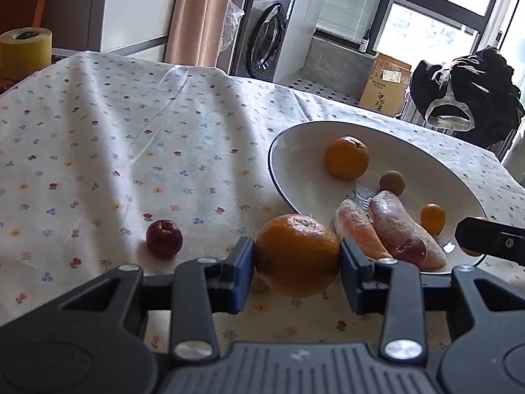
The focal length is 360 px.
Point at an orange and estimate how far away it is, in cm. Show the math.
Location: (295, 250)
Edges: (296, 214), (296, 297)
Size in pixels = 297 - 214 = 83 px
Physical size: about 3.2 cm
Distance from the camera = focal length * physical size / size in pixels = 360 * 3.2 / 83 = 13.9 cm
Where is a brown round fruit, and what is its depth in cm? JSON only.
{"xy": [392, 181], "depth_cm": 32.8}
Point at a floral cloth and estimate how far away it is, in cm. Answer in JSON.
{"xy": [47, 192], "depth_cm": 21.6}
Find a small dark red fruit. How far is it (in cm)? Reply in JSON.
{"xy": [164, 237], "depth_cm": 20.5}
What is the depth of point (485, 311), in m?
0.07
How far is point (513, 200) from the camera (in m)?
0.42
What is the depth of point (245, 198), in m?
0.28
